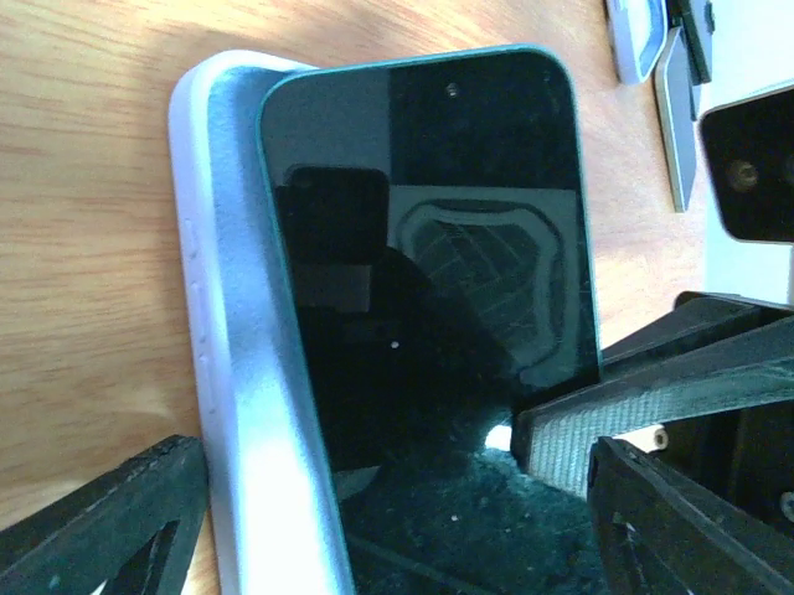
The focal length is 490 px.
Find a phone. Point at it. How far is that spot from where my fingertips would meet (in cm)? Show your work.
Where the fingertips would meet: pixel (396, 465), depth ≈ 9.5 cm
Phone: pixel (748, 133), depth ≈ 13.3 cm
Forward = object depth - fingertip depth = 13.3 - 9.5 = 3.8 cm
Right of the fingertips ≈ 9.8 cm
Down from the fingertips ≈ -7.8 cm
Total distance = √(forward² + right² + down²) = √(3.8² + 9.8² + (-7.8)²) = 13.1 cm
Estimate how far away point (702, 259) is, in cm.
55.8
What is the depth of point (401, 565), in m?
0.11
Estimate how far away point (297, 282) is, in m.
0.10
